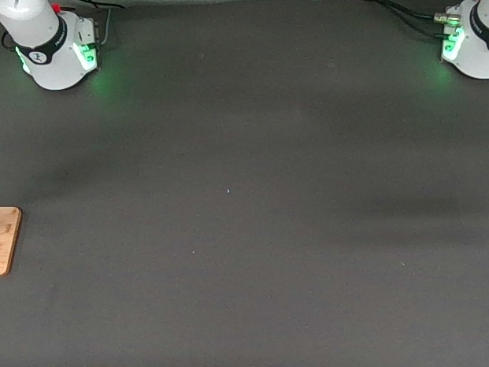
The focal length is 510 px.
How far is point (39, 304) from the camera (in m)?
1.074
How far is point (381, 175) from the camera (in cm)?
115.1
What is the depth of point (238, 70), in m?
1.256
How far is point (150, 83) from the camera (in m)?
1.261
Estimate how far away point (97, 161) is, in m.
1.194
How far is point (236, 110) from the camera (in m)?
1.215
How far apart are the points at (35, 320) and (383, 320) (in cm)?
71.4
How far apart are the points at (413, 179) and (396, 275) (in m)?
0.227
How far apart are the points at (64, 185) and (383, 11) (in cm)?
89.7
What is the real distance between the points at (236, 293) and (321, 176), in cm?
32.8
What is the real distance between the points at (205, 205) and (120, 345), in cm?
34.8
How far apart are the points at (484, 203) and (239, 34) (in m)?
0.717
